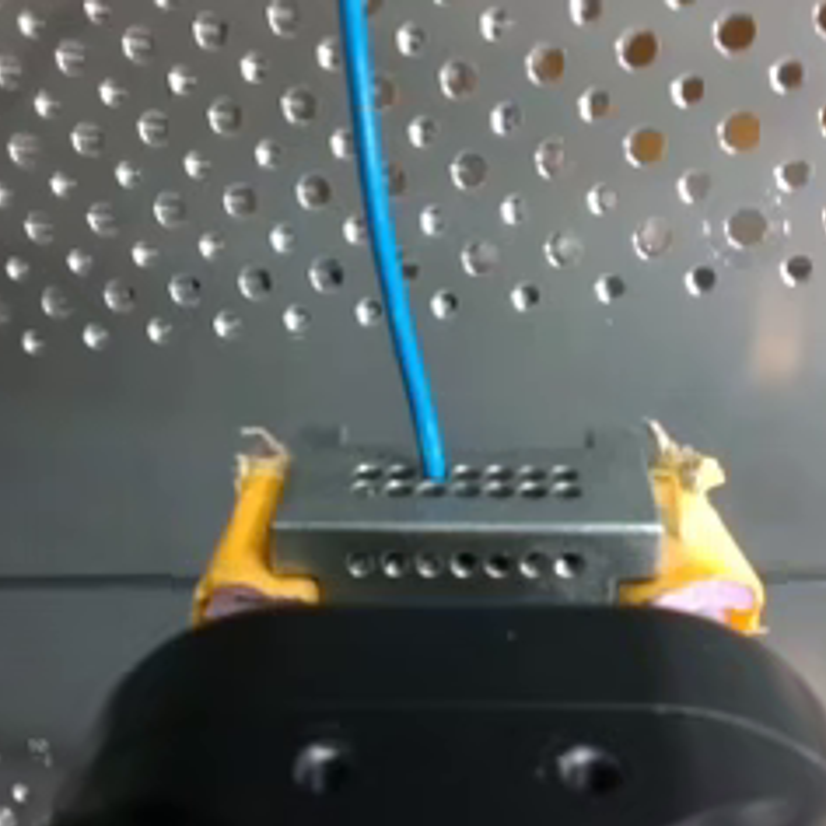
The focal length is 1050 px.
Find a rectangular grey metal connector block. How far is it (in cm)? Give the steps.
Location: (533, 530)
Edge pixels: (274, 518), (659, 518)
Span in the image = 659 − 274 = 385 px
True span ≈ 4.2 cm
Distance from the camera = focal length × true span / span in the image = 1050 × 4.2 / 385 = 11.5 cm
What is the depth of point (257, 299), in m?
0.289
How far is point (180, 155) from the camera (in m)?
0.283
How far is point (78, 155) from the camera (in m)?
0.293
